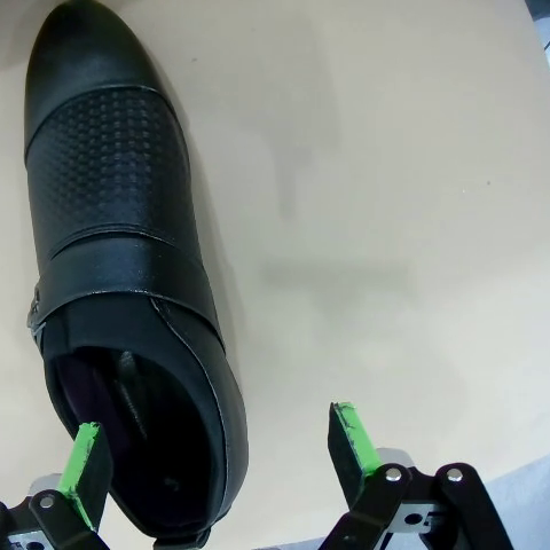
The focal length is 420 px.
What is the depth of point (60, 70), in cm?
16.8
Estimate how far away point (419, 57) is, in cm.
18.8
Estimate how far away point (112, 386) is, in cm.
17.4
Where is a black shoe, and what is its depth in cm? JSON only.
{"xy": [124, 320], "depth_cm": 13.2}
